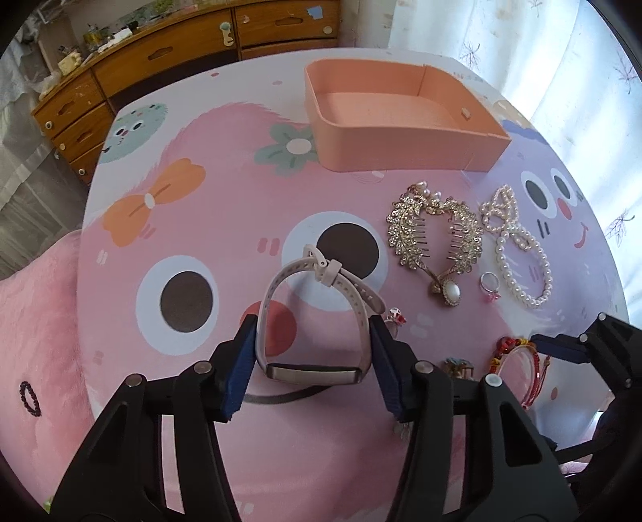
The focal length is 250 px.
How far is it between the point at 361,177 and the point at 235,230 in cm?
10.4

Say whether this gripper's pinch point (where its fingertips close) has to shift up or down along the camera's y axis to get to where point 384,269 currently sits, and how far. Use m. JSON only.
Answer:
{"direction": "up", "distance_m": 0.023}

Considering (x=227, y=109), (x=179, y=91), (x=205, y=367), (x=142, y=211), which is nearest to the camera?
(x=205, y=367)

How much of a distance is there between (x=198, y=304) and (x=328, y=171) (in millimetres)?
138

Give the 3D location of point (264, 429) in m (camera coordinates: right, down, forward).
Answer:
(-0.029, 0.103, 0.114)

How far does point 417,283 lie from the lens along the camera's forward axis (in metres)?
0.15

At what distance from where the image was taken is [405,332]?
0.14m

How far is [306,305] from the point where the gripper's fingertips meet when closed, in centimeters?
1.6

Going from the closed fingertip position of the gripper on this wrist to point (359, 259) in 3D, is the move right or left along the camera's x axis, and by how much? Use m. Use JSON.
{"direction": "right", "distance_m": 0.030}

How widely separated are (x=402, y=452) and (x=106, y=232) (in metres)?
0.29

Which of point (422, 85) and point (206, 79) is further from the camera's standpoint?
point (206, 79)

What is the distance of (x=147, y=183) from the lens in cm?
18.5

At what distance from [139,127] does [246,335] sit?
0.31 m

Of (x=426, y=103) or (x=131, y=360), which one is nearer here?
(x=131, y=360)

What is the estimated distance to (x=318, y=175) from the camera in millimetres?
186

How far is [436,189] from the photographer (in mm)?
184

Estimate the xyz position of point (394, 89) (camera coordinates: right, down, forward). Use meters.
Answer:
(0.095, -0.193, 0.235)

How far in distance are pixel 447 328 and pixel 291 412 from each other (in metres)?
0.11

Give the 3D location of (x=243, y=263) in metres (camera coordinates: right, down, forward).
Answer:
(-0.046, 0.007, 0.156)

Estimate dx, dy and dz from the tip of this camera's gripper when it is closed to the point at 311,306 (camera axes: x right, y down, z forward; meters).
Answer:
(-0.001, -0.002, 0.015)

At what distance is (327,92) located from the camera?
0.23 m

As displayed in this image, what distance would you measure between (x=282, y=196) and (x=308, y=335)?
100 mm

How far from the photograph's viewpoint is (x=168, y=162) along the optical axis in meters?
0.20

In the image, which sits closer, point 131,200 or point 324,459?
point 324,459

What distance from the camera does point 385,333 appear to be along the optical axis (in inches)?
3.71

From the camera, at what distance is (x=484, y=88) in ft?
0.98

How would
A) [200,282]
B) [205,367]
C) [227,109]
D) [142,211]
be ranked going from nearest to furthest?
[205,367] < [200,282] < [142,211] < [227,109]
